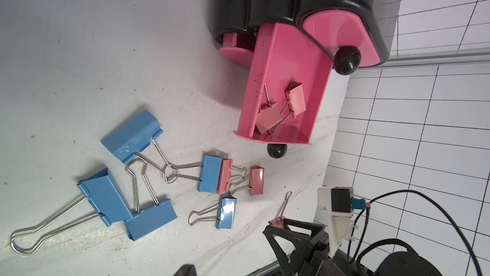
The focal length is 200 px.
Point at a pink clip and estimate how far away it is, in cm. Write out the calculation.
Position in the image: (226, 166)
Endpoints: (221, 193), (228, 159)
Span in pixels = √((228 - 221)² + (193 - 159)²) = 35 px
Physical span ≈ 5.4 cm
Distance = focal length · physical span / span in pixels = 200 · 5.4 / 35 = 30.9 cm
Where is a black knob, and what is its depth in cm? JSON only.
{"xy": [348, 55], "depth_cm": 22.5}
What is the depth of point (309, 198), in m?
0.69
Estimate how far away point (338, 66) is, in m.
0.24
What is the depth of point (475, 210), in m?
0.57
